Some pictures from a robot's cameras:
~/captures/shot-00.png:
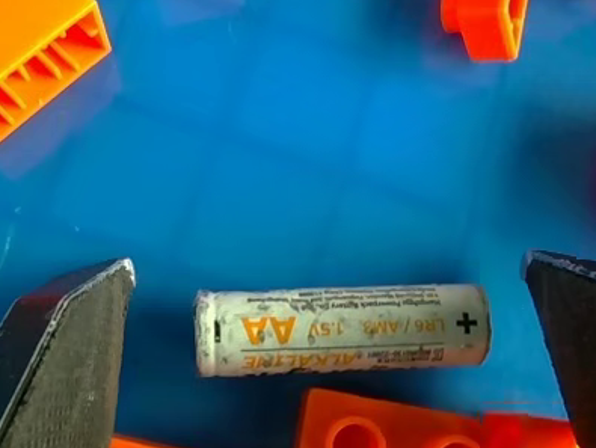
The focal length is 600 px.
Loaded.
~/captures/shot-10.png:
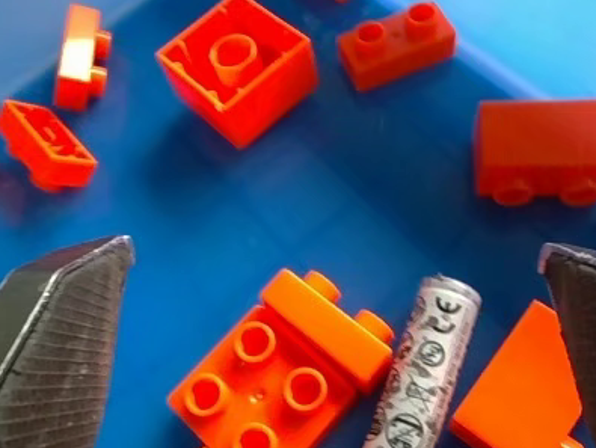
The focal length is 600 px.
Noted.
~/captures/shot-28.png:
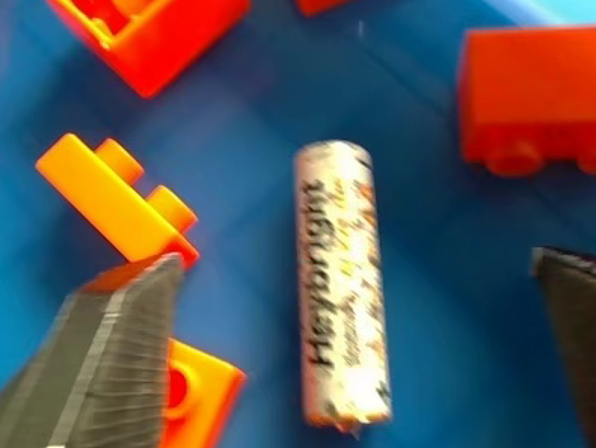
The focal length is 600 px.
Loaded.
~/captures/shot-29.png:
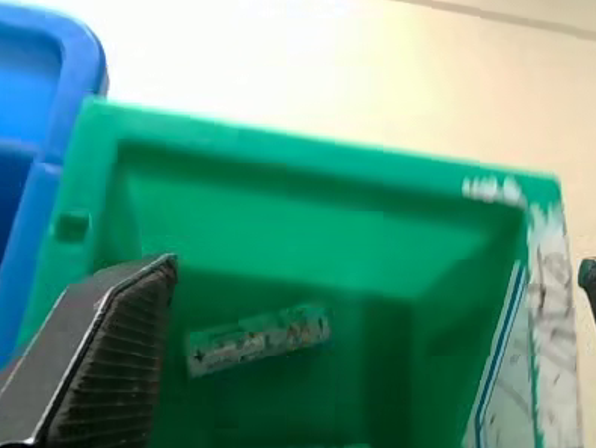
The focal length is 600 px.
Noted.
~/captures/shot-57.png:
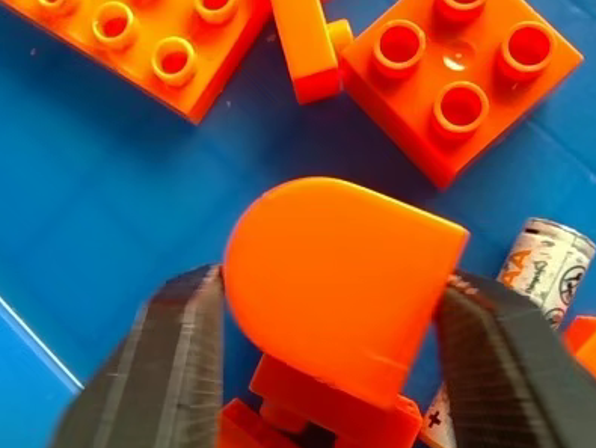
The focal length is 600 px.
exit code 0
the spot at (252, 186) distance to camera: 128 millimeters
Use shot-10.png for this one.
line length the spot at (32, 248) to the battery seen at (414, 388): 113 millimeters
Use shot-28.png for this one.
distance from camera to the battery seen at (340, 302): 98 millimeters
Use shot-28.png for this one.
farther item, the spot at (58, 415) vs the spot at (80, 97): the spot at (80, 97)
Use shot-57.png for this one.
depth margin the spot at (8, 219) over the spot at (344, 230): 41 millimeters
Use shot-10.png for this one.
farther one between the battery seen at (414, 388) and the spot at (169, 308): the spot at (169, 308)
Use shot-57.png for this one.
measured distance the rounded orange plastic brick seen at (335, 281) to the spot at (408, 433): 36 millimeters
